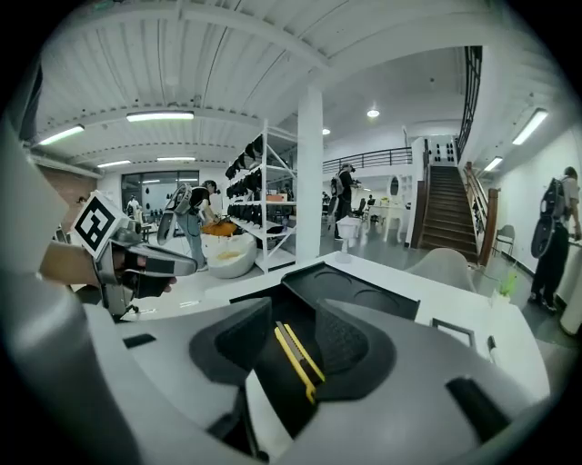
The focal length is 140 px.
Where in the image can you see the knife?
(298, 361)

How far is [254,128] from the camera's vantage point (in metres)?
2.719

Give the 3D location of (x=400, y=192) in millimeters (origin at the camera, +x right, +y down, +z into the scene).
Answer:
(2390, -911, 2562)

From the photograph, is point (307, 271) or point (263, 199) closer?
point (307, 271)

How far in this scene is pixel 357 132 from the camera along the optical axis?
19.009ft

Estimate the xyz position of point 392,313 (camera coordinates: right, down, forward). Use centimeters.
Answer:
(16.0, 13.3, 17.6)

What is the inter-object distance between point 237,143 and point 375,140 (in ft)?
20.324

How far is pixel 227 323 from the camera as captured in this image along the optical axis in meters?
0.063

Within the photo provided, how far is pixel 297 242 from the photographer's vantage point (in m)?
1.859

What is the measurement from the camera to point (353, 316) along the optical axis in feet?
0.224

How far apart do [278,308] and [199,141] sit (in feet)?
16.681

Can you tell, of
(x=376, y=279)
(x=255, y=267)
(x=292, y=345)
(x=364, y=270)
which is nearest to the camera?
(x=292, y=345)

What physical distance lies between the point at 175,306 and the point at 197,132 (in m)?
4.070

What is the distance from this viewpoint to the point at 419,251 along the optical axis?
203.9cm

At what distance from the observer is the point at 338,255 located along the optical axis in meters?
0.576

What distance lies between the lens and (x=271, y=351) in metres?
0.180

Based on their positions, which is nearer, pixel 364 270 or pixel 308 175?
pixel 364 270

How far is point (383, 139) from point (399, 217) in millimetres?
5170
